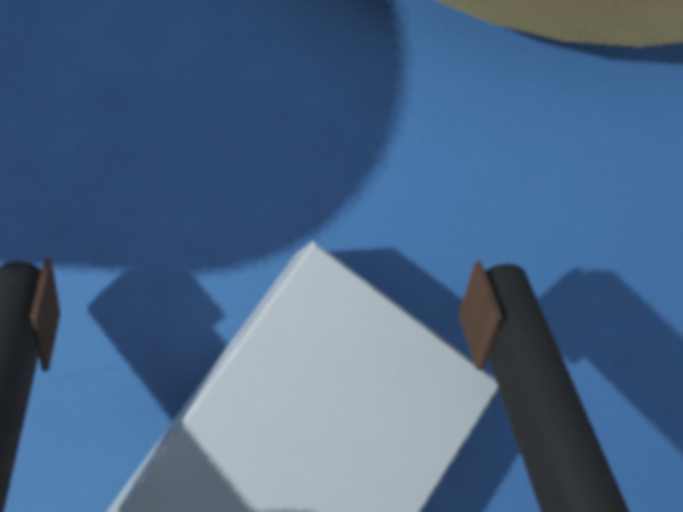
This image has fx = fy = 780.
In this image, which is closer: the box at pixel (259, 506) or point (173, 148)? box at pixel (259, 506)
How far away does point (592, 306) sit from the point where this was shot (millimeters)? 192
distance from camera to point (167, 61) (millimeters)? 175
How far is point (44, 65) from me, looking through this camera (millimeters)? 169
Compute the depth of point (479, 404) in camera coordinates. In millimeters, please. 160
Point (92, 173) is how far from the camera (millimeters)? 168
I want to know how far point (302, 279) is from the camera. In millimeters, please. 155
